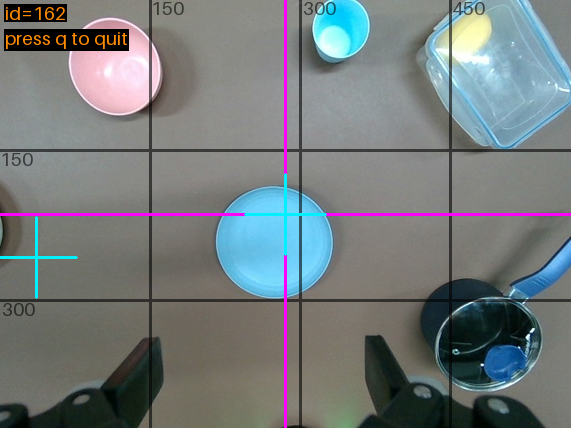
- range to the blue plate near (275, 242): 61 centimeters
